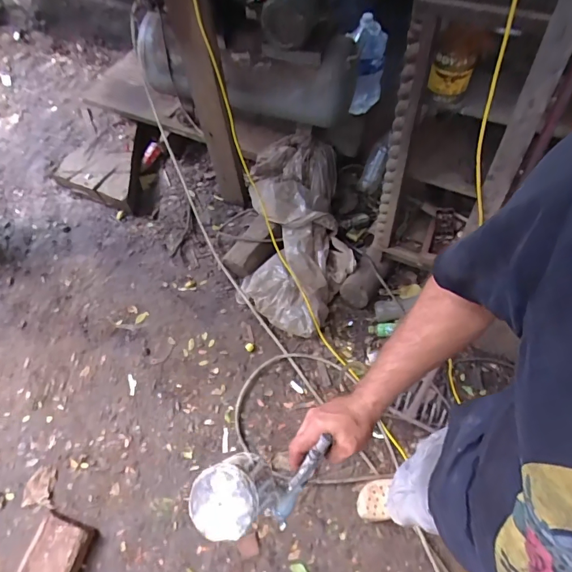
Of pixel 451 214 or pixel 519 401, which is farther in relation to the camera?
pixel 451 214

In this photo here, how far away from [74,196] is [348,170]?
1.369m

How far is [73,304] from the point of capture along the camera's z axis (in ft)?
5.778

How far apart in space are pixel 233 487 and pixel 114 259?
1.615m

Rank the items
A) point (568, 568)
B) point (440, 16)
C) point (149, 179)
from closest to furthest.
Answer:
1. point (568, 568)
2. point (440, 16)
3. point (149, 179)

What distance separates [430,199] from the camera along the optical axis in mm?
1455

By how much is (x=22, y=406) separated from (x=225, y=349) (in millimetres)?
811

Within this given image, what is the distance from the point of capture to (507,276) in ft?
1.091

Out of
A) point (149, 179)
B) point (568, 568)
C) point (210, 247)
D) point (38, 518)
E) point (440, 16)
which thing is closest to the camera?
point (568, 568)

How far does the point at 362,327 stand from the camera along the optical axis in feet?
5.189

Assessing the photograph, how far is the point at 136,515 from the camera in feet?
4.371

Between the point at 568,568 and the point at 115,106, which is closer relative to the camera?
the point at 568,568

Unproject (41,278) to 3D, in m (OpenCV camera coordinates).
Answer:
(-1.071, -0.031, 1.789)

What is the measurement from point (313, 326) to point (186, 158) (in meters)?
1.189

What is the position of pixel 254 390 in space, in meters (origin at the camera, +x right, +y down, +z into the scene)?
(-0.119, 0.388, 1.521)

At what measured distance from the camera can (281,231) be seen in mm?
1691

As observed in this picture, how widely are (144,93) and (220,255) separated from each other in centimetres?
109.4

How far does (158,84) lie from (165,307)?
3.351ft

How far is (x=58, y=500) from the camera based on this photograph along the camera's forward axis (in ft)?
4.516

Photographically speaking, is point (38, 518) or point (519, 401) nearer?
point (519, 401)

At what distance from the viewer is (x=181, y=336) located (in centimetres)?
164.1

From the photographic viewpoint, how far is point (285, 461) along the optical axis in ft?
4.498

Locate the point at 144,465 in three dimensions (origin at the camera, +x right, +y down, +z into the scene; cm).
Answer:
(-48.6, 61.6, 140.6)
